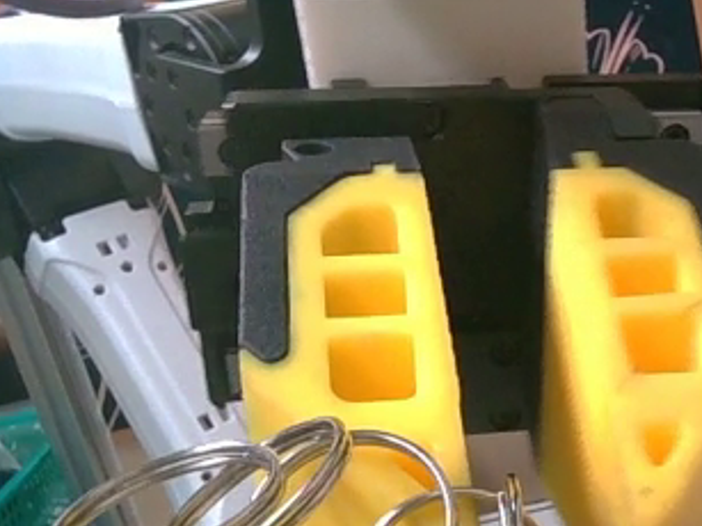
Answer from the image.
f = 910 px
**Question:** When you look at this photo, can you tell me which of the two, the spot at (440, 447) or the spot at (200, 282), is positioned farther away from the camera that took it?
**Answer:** spot at (200, 282)

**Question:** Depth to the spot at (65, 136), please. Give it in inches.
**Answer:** 16.5

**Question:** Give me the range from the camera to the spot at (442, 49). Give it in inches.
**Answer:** 6.5

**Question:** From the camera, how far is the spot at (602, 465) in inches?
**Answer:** 4.0

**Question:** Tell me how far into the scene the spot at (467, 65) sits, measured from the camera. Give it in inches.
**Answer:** 6.6

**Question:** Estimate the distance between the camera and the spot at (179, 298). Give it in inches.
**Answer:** 19.3

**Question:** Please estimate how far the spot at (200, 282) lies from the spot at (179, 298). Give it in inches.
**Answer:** 13.0

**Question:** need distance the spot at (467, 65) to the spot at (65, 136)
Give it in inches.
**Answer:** 11.5

